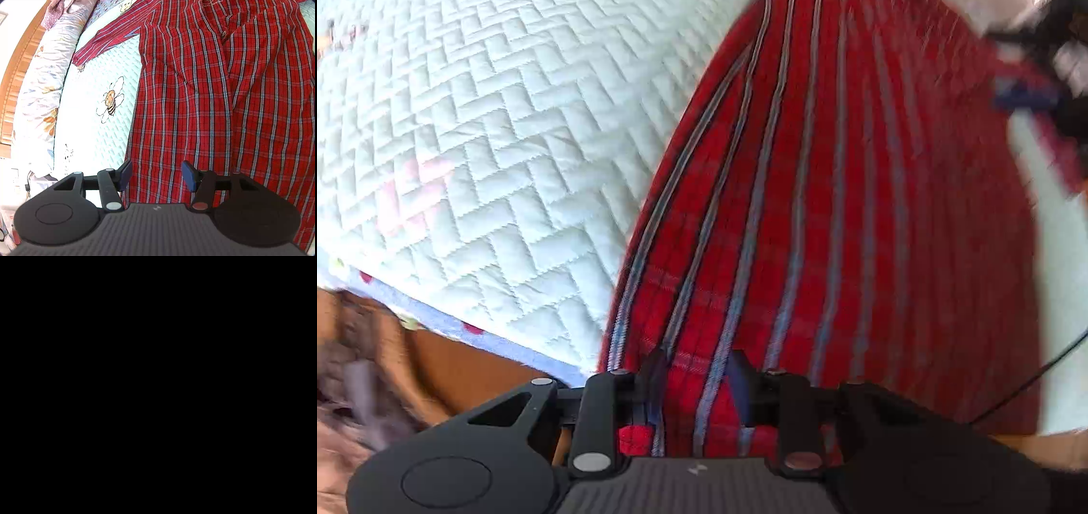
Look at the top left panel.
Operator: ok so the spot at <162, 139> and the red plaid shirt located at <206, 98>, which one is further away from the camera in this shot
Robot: the spot at <162, 139>
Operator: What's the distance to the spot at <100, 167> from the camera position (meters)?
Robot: 0.387 meters
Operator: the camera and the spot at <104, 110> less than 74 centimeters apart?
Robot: yes
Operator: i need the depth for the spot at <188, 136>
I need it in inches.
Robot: 9.0 inches
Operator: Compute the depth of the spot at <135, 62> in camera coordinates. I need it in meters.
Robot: 0.369 meters
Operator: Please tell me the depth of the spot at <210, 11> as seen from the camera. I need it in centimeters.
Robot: 23.2 centimeters
